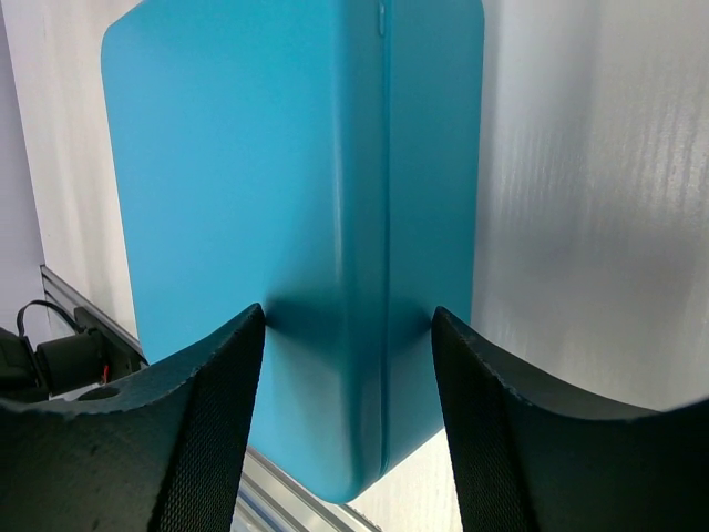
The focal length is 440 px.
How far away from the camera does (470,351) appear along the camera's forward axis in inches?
4.15

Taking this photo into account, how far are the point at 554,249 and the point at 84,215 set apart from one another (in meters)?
0.521

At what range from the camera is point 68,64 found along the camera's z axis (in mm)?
444

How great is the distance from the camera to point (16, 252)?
698 mm

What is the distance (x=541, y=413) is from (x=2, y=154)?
841 millimetres

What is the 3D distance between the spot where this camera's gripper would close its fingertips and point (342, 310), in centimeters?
3.4

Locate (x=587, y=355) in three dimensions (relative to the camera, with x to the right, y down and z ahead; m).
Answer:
(0.076, 0.029, 0.141)

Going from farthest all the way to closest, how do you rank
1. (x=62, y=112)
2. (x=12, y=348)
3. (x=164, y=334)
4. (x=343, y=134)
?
(x=62, y=112) → (x=12, y=348) → (x=164, y=334) → (x=343, y=134)

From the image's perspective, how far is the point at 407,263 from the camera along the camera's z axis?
12.5 centimetres

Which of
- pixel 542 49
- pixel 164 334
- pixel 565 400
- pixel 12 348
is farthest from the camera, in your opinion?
pixel 12 348

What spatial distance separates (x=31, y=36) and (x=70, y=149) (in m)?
0.157

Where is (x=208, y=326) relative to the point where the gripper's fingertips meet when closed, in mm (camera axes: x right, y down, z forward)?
(-57, 7, 27)

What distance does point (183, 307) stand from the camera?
19.2 cm

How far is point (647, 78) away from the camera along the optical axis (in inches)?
4.61

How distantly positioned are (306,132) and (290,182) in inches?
0.59

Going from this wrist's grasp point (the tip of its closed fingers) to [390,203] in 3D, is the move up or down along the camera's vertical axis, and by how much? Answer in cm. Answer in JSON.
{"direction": "up", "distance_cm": 3.4}

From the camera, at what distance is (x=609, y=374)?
137 mm

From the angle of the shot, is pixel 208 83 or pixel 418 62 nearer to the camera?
pixel 418 62

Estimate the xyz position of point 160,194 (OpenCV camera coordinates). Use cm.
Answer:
(-8.6, -3.1, 18.8)

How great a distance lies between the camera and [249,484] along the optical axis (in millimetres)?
325

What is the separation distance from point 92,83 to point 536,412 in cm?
47.9

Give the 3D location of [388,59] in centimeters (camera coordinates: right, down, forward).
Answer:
(0.8, -5.1, 10.8)

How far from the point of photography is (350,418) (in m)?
0.123

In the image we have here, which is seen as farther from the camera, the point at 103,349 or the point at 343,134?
the point at 103,349

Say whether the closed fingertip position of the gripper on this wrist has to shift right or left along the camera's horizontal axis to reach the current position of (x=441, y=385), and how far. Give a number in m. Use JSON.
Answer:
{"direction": "right", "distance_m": 0.030}

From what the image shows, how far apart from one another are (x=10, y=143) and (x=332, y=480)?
78.5 cm

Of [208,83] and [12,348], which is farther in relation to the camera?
[12,348]
